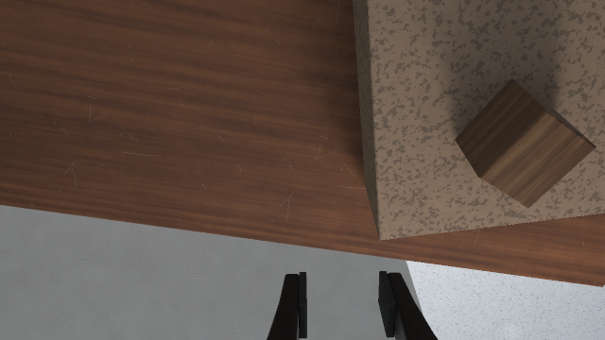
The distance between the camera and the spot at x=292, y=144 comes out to 0.354 m.
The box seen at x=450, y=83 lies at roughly 0.263 m from the camera.
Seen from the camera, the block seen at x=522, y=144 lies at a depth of 0.237 m.
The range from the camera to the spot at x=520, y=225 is 0.403 m.
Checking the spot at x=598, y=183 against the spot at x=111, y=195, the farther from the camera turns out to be the spot at x=111, y=195.
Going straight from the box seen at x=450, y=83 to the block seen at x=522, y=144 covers 0.051 m.
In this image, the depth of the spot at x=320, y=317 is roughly 0.781 m.
